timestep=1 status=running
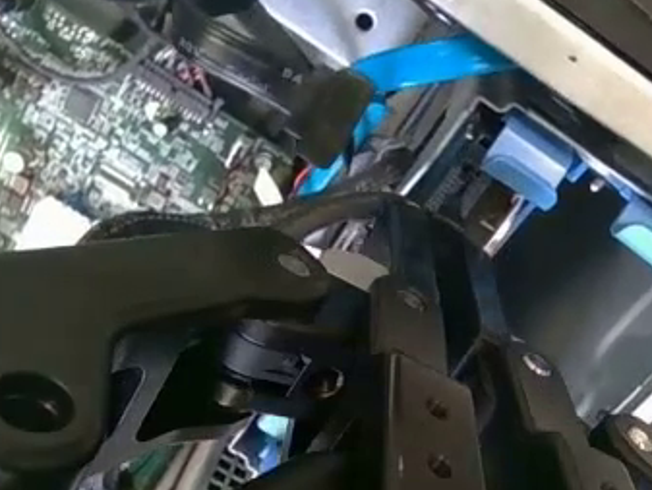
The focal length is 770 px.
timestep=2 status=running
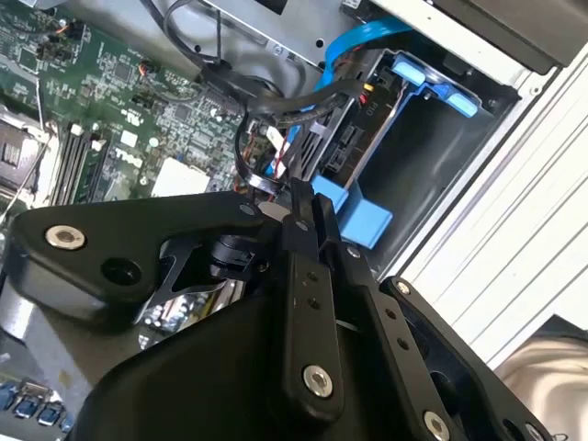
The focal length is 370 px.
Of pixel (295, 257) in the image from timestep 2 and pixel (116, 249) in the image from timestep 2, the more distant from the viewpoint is pixel (295, 257) in the image from timestep 2.
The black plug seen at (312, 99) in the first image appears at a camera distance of 0.12 m.
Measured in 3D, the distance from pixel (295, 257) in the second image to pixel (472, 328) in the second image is 0.42 m.
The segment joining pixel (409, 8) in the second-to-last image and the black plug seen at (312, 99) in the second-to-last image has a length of 0.10 m.
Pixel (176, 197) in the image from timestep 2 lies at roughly 0.10 m from the camera.
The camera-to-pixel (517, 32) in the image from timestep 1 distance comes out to 0.13 m.
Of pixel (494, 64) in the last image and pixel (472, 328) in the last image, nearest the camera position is pixel (494, 64) in the last image.
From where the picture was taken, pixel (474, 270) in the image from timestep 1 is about 0.15 m away.
